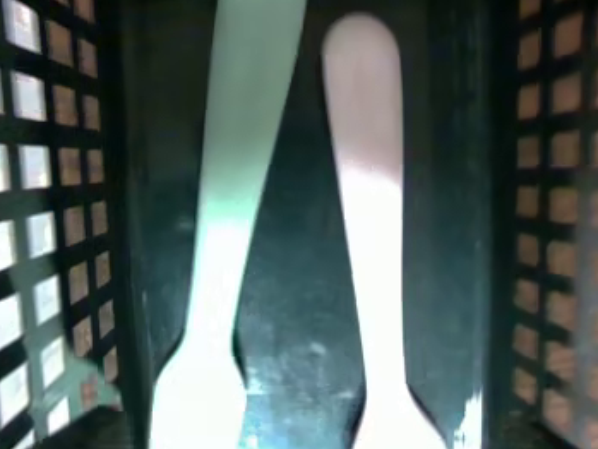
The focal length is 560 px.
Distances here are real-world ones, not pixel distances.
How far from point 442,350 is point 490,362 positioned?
0.048 ft

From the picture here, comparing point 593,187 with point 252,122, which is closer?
point 593,187

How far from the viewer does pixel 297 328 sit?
0.522 ft

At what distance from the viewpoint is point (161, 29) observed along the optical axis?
0.491 feet

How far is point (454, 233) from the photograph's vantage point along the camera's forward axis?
6.20 inches

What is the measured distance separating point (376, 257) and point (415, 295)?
1.7cm

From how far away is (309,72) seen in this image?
15.3 centimetres

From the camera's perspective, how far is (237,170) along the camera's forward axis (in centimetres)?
15.4

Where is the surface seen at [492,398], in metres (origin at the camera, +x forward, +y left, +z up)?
(0.160, -0.057, -0.051)

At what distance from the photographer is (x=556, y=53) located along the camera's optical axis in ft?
0.435

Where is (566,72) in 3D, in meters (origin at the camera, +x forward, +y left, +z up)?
(0.130, -0.063, 0.035)

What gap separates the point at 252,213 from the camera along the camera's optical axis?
0.155 m

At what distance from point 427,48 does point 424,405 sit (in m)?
0.102

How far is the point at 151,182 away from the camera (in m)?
0.153

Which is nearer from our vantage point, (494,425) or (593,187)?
(593,187)

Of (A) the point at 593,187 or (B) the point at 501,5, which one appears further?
(B) the point at 501,5

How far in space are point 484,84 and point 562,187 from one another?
0.040 metres

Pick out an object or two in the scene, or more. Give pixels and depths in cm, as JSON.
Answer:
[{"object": "black basket", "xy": [592, 203], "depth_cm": 12.3}]
